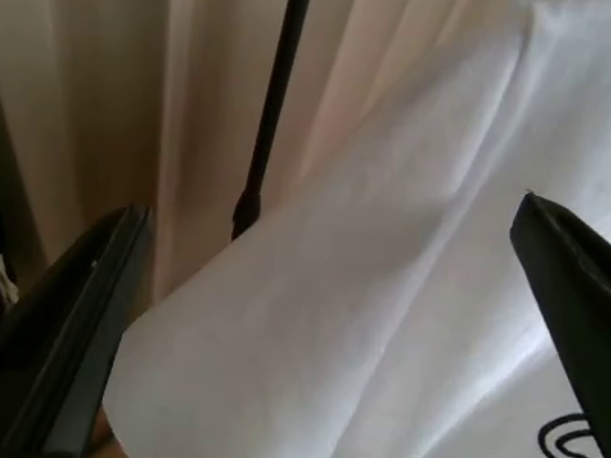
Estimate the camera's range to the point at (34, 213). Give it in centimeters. Roughly 67.8cm
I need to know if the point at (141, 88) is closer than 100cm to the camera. Yes
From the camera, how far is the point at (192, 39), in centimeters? Roughly 64.6cm
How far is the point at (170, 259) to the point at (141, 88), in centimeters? Roughly 44.7cm
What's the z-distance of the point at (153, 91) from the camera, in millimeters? Roughly 669mm
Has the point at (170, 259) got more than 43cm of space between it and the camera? Yes
